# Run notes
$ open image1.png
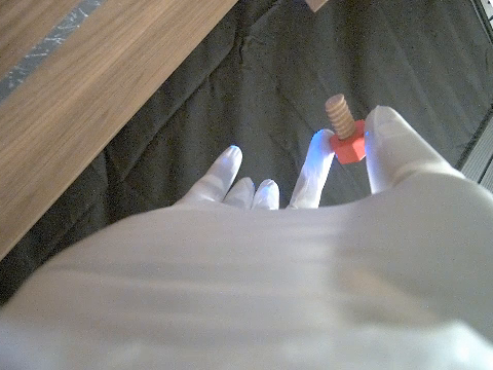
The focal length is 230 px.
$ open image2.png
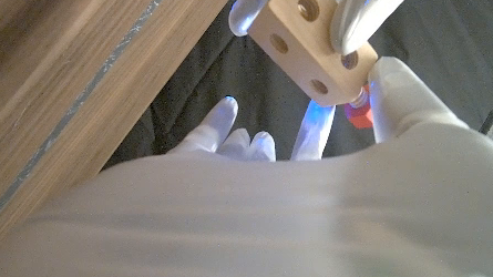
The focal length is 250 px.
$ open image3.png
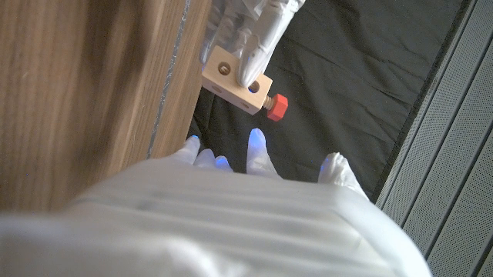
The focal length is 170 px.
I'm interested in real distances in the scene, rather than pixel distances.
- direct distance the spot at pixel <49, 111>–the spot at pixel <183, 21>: 27 centimeters
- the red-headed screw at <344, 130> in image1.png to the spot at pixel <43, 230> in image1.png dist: 56 centimeters
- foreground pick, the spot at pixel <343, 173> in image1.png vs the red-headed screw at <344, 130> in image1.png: the red-headed screw at <344, 130> in image1.png
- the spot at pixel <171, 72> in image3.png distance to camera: 35 centimeters
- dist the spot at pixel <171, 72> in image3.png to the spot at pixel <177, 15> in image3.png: 9 centimeters
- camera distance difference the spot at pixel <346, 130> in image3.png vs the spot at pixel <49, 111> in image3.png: 52 centimeters
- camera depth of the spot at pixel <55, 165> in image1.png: 40 centimeters
